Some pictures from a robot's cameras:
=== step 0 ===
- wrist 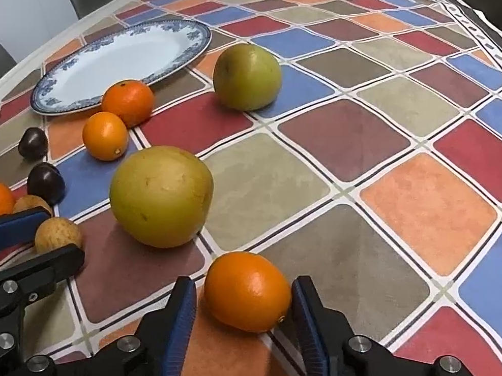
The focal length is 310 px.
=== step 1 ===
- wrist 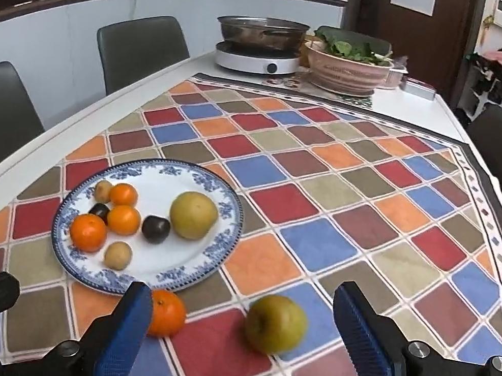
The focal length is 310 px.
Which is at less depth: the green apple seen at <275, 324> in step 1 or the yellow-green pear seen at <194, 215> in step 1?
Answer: The green apple
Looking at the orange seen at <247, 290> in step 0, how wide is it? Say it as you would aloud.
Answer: Three centimetres
